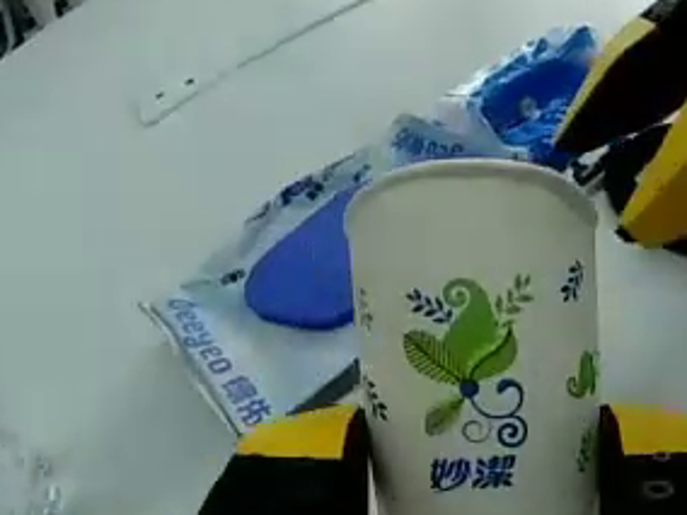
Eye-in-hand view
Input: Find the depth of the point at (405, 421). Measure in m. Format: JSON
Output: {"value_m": 0.097}
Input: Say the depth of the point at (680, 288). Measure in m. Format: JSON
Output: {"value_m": 0.221}
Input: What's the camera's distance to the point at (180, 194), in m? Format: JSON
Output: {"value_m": 0.367}
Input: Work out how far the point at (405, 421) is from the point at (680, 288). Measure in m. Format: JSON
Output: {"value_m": 0.203}
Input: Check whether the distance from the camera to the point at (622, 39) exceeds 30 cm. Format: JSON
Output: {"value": false}
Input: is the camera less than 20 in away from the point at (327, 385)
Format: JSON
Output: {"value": true}
